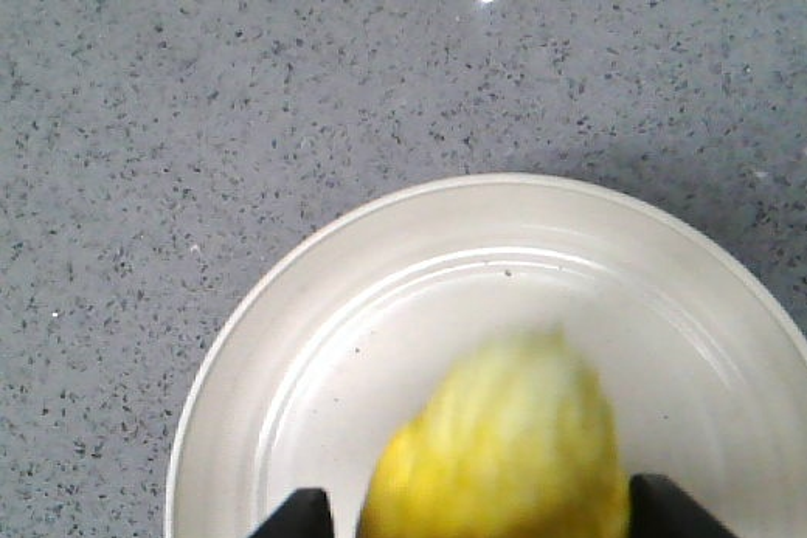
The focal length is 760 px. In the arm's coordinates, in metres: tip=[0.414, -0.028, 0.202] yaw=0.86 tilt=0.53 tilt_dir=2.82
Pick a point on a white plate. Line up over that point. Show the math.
White plate: at (337, 344)
Where the gripper would land: (479, 529)
Offset right in the picture ~ -0.066 m
Offset up in the picture ~ 0.040 m
Picture right, in the arm's axes = (cos(yaw), sin(yaw)) = (cos(0.86), sin(0.86)) = (0.652, 0.758)
Picture up, in the arm's axes = (-sin(yaw), cos(yaw)) = (-0.758, 0.652)
Move = offset right * picture right + offset up * picture up = -0.066 * (0.652, 0.758) + 0.040 * (-0.758, 0.652) = (-0.073, -0.024) m
New position = tip + move = (0.414, -0.028) + (-0.073, -0.024) = (0.341, -0.052) m
Distance to move = sqrt((-0.073)**2 + (-0.024)**2) = 0.077 m
Lined up before the move (within 0.02 m)? 0.077 >= 0.02, so no
